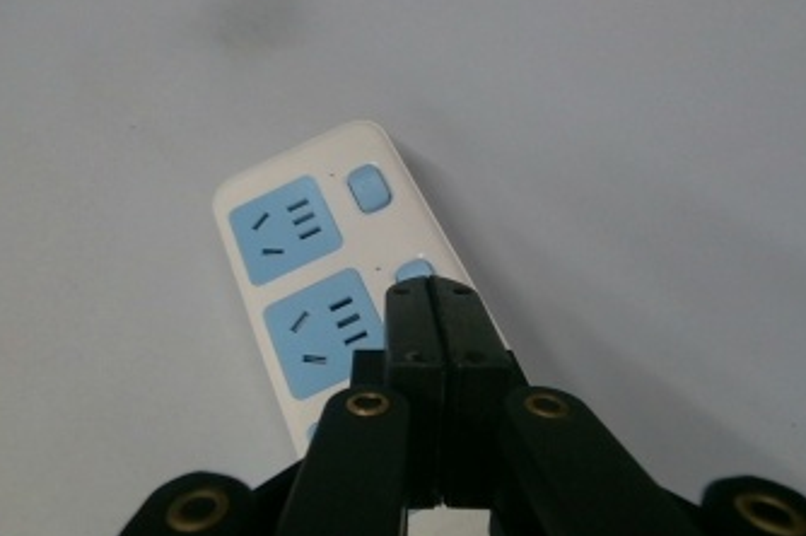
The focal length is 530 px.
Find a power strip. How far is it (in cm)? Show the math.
Pixel: (329, 225)
Opposite edges: (252, 323), (440, 230)
Size in pixels = sqrt((440 - 252)^2 + (323 - 230)^2) = 210 px
Actual size ≈ 6.9 cm
Depth = focal length * actual size / size in pixels = 530 * 6.9 / 210 = 17.4 cm
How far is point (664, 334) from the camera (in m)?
0.175
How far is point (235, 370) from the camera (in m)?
0.196
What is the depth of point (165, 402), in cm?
19.7
